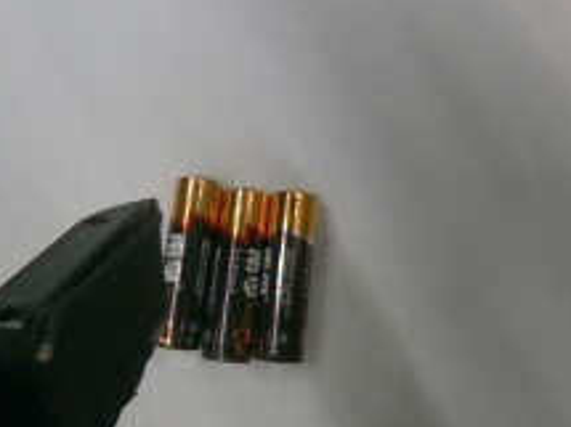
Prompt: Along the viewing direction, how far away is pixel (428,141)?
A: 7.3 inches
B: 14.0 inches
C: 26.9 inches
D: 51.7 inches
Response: A: 7.3 inches

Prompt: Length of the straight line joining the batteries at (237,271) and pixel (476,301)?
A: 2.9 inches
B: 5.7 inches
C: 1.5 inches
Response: A: 2.9 inches

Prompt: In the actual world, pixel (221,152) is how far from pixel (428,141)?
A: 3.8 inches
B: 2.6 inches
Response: B: 2.6 inches

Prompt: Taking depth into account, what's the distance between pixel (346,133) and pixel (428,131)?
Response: 1.1 inches

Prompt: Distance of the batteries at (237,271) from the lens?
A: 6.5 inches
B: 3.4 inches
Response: A: 6.5 inches

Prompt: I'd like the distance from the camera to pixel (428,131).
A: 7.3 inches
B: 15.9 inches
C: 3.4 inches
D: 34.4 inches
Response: A: 7.3 inches

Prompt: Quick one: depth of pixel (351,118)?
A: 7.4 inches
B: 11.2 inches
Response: A: 7.4 inches

